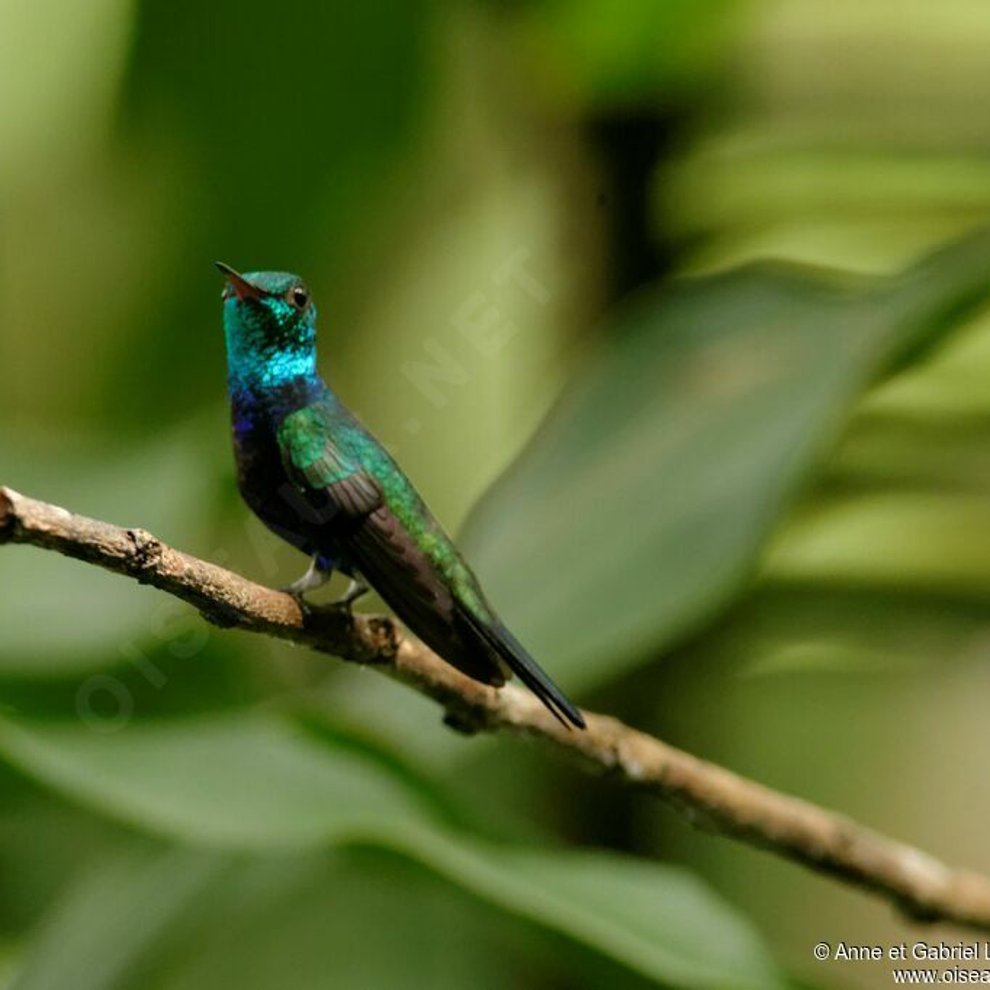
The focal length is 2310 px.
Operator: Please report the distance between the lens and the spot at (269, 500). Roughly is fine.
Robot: 0.28 m
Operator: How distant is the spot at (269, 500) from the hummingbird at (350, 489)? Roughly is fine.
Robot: 0.01 m
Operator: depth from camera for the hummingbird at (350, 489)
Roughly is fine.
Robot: 0.28 m
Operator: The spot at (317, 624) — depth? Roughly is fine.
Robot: 0.29 m
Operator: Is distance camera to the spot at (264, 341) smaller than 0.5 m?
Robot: yes
